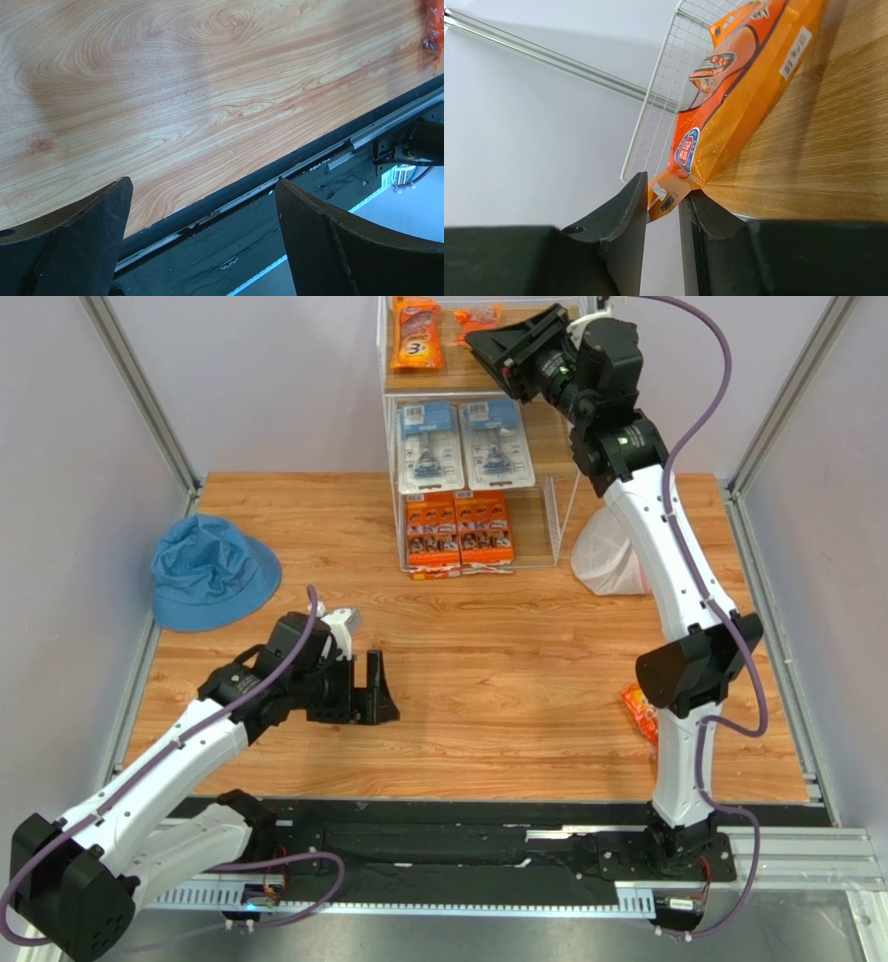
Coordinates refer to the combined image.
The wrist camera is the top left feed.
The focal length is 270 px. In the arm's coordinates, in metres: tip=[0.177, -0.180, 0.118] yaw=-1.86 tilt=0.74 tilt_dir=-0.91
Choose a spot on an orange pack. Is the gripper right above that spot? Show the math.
Orange pack: pixel (441, 27)
Going straight down, the gripper lands at: (147, 139)
Error right in the image ≈ 0.424 m
Error up in the image ≈ 0.121 m
Image right, in the arm's axes = (cos(yaw), sin(yaw)) = (cos(-1.86), sin(-1.86)) = (-0.285, -0.958)
Image up, in the arm's axes = (-sin(yaw), cos(yaw)) = (0.958, -0.285)
Move = error right × image right + error up × image up = 0.424 × (-0.285, -0.958) + 0.121 × (0.958, -0.285) = (-0.005, -0.441) m
Goal = tip + move = (0.177, -0.180) + (-0.005, -0.441) = (0.172, -0.621) m
Length of the move = √((-0.005)² + (-0.441)²) = 0.441 m
Lined up (within 0.02 m)? 0.441 ≥ 0.02, so no
